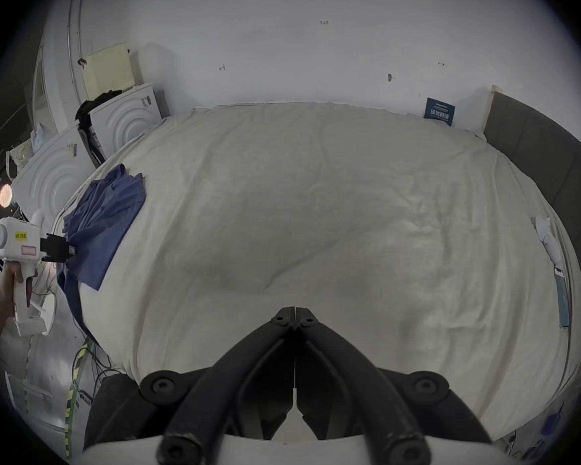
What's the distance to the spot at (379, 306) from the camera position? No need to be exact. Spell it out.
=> eighteen centimetres
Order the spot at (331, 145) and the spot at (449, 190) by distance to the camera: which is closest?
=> the spot at (449, 190)
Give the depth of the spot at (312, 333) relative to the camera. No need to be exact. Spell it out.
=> eight centimetres
